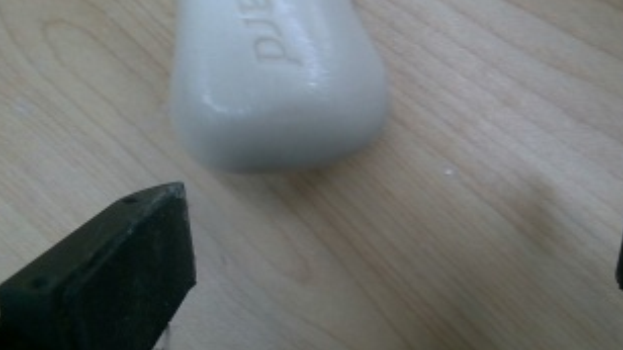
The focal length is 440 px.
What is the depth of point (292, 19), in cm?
9.0
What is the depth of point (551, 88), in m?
0.116
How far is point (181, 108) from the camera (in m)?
0.096
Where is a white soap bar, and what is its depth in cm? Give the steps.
Pixel: (280, 92)
Edges: (173, 53), (372, 44)
Size in pixels = sqrt((372 - 173)^2 + (53 - 44)^2) = 199 px
Real size: about 4.3 cm
Distance from the camera = focal length * real size / size in pixels = 440 * 4.3 / 199 = 9.5 cm
